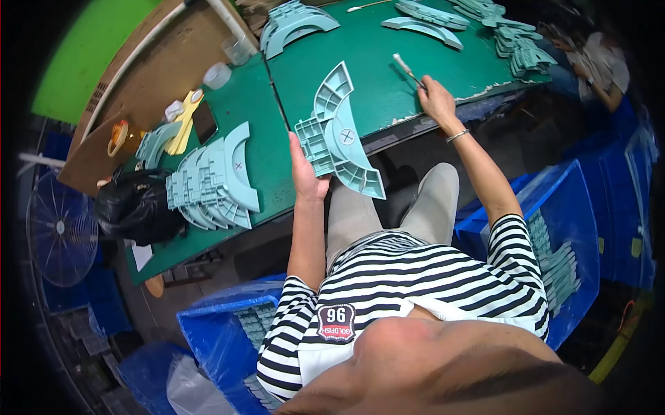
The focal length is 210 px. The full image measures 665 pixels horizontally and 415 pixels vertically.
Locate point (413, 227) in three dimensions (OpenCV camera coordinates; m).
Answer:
(0.225, 0.052, 0.627)

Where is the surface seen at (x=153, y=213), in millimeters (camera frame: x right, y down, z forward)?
(-516, 7, 417)

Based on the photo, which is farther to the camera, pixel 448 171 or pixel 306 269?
pixel 448 171

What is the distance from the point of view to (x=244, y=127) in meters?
0.503

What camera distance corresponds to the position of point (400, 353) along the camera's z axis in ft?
0.216

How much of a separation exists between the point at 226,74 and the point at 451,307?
849mm

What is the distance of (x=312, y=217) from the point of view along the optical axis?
379mm

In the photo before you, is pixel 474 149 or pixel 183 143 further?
pixel 183 143

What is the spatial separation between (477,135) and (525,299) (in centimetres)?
128.1

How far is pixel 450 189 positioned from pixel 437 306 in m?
0.508

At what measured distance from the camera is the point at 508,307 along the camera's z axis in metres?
0.181

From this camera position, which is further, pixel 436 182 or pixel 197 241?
pixel 436 182

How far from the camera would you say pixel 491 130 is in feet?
3.452

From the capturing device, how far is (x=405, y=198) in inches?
46.11

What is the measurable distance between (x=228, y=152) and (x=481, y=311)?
601 mm

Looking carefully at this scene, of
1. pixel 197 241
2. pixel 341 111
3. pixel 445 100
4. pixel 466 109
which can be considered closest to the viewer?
pixel 341 111

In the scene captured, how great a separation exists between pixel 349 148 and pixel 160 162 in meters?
0.732

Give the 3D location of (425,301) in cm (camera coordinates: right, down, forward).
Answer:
(11.1, 11.8, 24.2)

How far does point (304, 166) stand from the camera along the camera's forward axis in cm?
34.5

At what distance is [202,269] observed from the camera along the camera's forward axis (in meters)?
1.363

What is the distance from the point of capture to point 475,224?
75.1cm

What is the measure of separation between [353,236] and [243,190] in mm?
342

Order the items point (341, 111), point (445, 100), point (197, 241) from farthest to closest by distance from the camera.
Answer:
point (197, 241) > point (445, 100) > point (341, 111)
